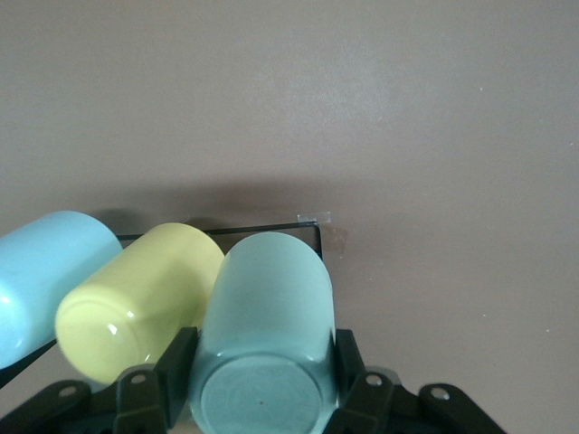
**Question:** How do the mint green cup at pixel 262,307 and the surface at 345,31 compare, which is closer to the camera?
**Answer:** mint green cup at pixel 262,307

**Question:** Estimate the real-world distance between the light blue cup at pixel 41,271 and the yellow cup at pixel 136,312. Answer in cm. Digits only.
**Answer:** 6.8

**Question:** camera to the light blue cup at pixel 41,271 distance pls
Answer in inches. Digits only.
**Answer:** 7.3

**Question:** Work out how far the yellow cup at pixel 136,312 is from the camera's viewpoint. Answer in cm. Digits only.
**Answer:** 16.0

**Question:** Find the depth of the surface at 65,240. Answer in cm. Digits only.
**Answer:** 20.6

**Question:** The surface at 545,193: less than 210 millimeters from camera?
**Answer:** no

